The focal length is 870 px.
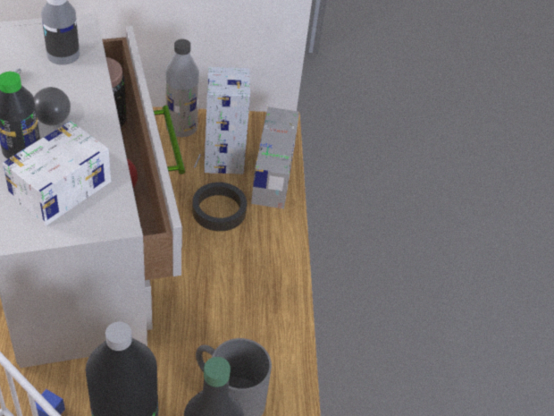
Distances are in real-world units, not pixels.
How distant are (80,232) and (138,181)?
25.8cm

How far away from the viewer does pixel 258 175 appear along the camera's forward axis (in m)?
1.525

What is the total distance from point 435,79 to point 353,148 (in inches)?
18.15

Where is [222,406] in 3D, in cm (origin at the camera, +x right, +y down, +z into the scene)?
(-6.6, 23.8, 103.6)

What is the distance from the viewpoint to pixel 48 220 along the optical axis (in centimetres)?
115.0

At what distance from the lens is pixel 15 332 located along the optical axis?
48.89 inches

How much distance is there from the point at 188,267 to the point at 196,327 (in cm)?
12.5

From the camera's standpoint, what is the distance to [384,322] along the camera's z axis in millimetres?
2204

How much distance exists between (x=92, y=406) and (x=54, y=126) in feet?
1.421

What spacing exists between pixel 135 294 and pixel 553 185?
66.82 inches

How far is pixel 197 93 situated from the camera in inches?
63.99

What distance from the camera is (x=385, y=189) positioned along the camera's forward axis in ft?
8.269

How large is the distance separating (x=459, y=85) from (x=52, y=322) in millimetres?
1952

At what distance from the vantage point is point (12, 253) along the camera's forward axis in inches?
43.95

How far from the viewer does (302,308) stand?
1.435 meters

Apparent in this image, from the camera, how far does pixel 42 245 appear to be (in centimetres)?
113.0

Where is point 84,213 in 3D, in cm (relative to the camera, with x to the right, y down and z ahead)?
(-26.3, 0.7, 117.4)

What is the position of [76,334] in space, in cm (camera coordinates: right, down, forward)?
(-30.0, 18.8, 128.3)
